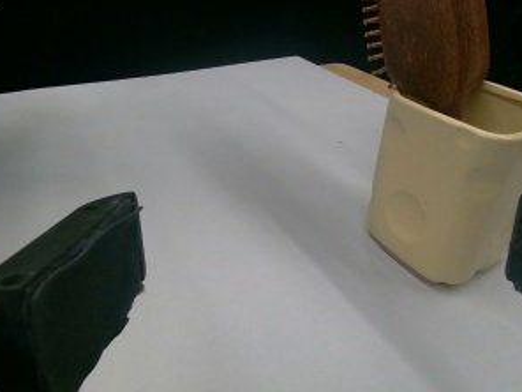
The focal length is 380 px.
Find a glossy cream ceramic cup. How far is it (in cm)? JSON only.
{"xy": [457, 166], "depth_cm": 19.8}
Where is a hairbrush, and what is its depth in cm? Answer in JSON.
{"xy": [424, 2], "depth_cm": 20.4}
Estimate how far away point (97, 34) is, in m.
0.633
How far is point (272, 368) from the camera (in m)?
0.194
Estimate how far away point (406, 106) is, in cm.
21.5
